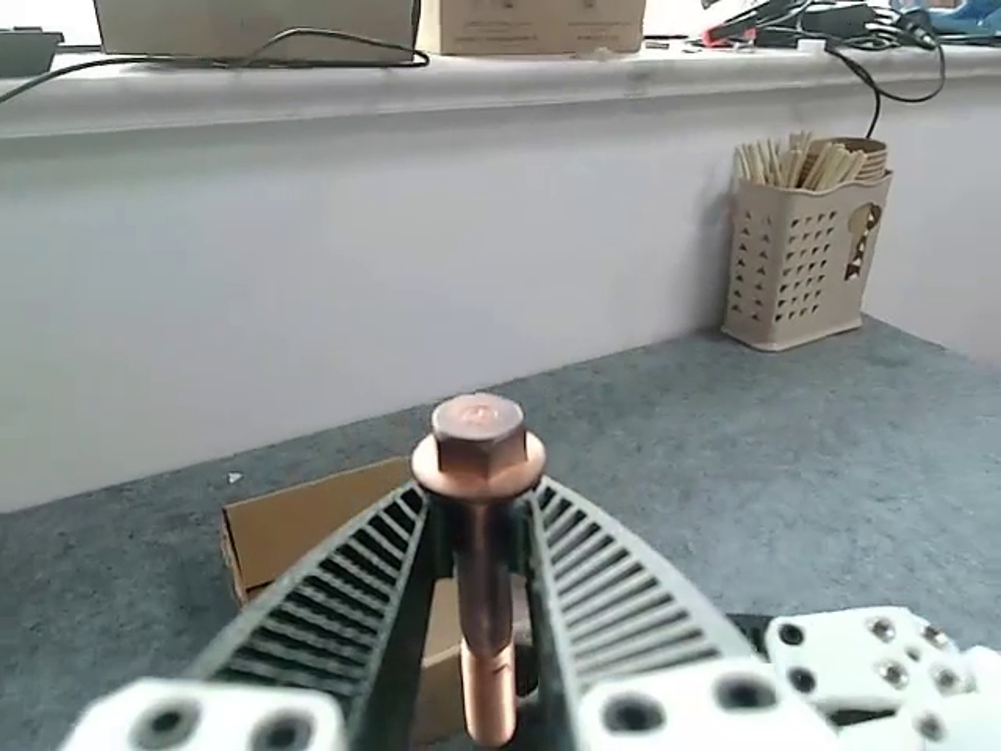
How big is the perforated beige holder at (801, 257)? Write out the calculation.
Real span ≈ 15.5 cm
Edge pixels: (798, 344), (813, 193)
Span in the image = √((813 − 798)² + (344 − 193)²) = 152 px
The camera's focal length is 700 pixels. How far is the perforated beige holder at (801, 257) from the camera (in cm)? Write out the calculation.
Depth = focal length × real span ÷ span in the image = 700 × 15.5 ÷ 152 = 71.4 cm
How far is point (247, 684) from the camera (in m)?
0.081
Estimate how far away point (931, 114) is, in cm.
75.2
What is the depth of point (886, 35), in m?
0.696
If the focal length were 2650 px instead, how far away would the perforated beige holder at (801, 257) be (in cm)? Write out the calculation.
Depth = focal length × real span ÷ span in the image = 2650 × 15.5 ÷ 152 = 270.2 cm
